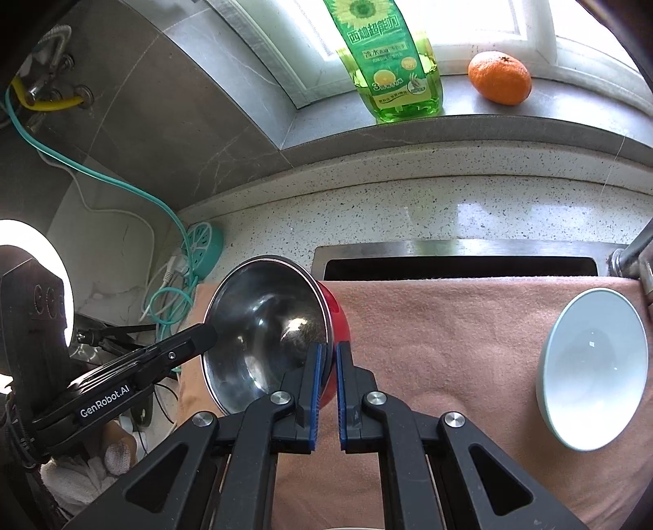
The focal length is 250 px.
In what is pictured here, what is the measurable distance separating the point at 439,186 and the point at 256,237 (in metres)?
0.288

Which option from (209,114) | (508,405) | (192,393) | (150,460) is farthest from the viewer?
(192,393)

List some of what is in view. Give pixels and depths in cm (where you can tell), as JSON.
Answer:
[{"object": "pale bowl", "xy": [591, 366]}, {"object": "steel bowl", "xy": [265, 326], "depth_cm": 18.0}]

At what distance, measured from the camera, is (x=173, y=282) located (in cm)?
47.2

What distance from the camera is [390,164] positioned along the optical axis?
0.284 meters

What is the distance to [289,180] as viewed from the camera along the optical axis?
350 millimetres

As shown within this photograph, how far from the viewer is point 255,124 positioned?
0.868 feet

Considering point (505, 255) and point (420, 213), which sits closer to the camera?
point (505, 255)

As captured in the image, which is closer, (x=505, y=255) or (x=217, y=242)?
(x=505, y=255)

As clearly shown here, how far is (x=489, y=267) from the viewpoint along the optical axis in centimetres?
22.3

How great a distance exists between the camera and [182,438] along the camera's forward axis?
0.054m

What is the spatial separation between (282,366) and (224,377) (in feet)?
0.147

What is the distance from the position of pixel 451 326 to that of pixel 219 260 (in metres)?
0.386

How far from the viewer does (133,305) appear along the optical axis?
0.421 meters

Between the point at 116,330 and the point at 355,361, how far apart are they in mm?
431

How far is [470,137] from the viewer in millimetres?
220

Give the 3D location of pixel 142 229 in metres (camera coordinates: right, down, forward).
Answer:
(-0.408, -0.118, 0.435)

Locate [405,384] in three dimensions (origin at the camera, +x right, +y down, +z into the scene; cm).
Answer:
(6.5, 8.5, 19.3)
